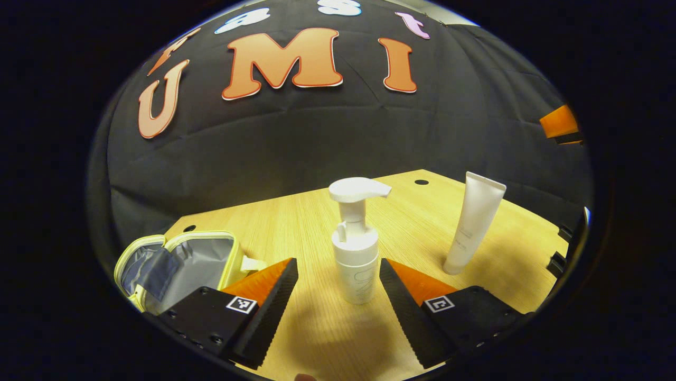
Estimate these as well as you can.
the tabletop near (296, 222) distance from lens (cm):
44.8
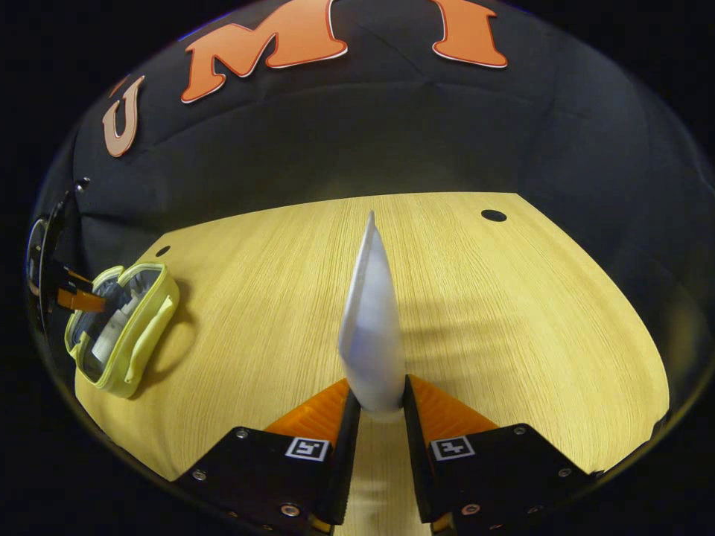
the spot at (345, 169) distance from lens (cm):
47.2
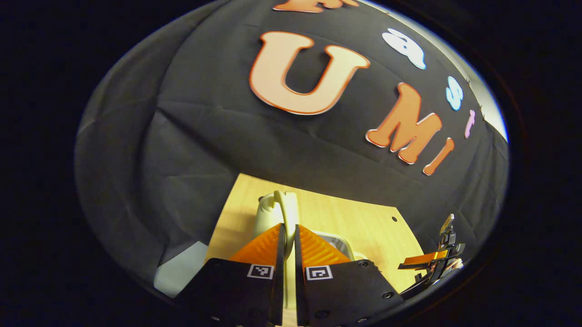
the spot at (188, 99) distance from lens (cm):
38.7
